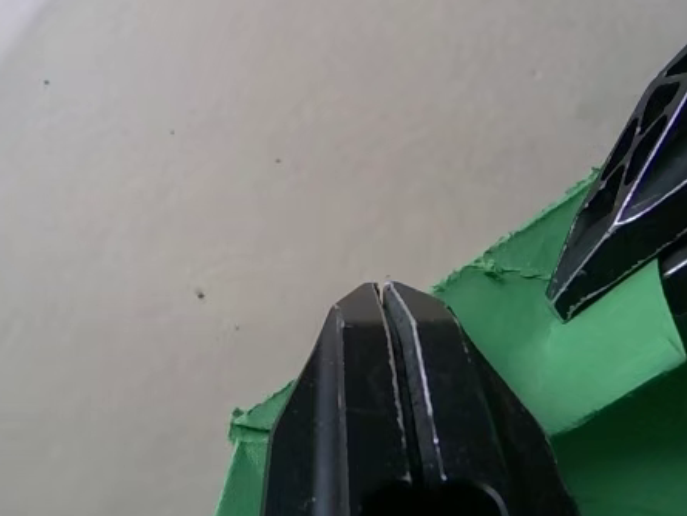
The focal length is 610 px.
In this image, the depth of the spot at pixel column 277, row 475 is roughly 6.1 centimetres.
The spot at pixel column 320, row 65 appears at a camera distance of 13.3 centimetres.
Measured from the camera, the spot at pixel column 442, row 206 sits behind the spot at pixel column 684, row 509 by 3.1 centimetres.
The actual distance between the spot at pixel column 442, row 331 and the spot at pixel column 684, row 509 is close to 4.4 centimetres.
Checking the spot at pixel column 442, row 331 against the spot at pixel column 98, row 113, the farther from the camera turns out to be the spot at pixel column 98, row 113.
From the lens, the spot at pixel column 62, row 23 is about 14.7 centimetres away.
